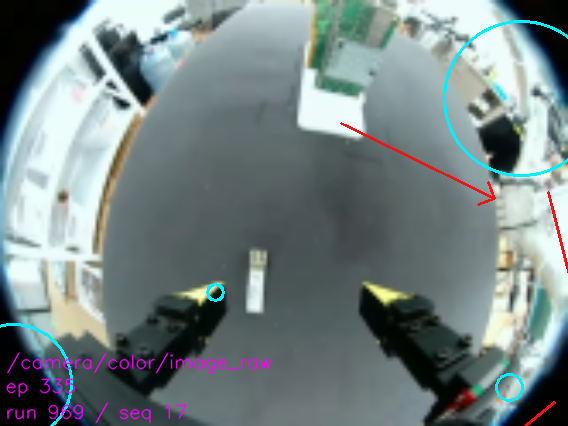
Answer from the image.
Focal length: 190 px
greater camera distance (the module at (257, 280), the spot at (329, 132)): the spot at (329, 132)
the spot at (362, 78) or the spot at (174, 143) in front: the spot at (362, 78)
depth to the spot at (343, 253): 17.3 cm
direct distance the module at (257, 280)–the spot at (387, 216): 14.8 cm
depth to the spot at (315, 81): 15.9 cm
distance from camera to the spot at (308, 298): 16.2 cm
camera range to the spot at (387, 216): 18.4 cm
